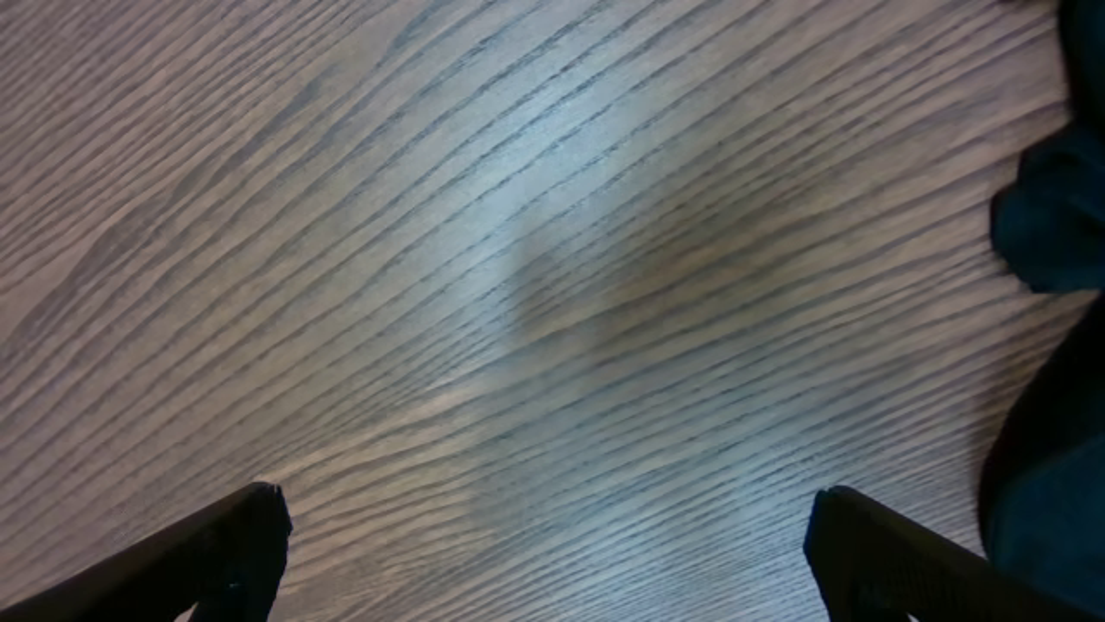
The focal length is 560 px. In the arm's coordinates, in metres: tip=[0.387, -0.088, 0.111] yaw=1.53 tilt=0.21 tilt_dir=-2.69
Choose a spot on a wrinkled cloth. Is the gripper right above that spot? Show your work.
Wrinkled cloth: pixel (1048, 208)
Spot straight below the gripper: (581, 326)
Error right in the image ≈ 0.149 m
Error up in the image ≈ 0.047 m
Image right, in the arm's axes = (cos(yaw), sin(yaw)) = (cos(1.53), sin(1.53)) = (0.041, 0.999)
Image up, in the arm's axes = (-sin(yaw), cos(yaw)) = (-0.999, 0.041)
Move = error right * image right + error up * image up = 0.149 * (0.041, 0.999) + 0.047 * (-0.999, 0.041) = (-0.041, 0.151) m
Target = tip + move = (0.387, -0.088) + (-0.041, 0.151) = (0.346, 0.063) m
Distance to move = sqrt((-0.041)^2 + 0.151^2) = 0.156 m
Lined up (within 0.02 m)? 0.156 >= 0.02, so no
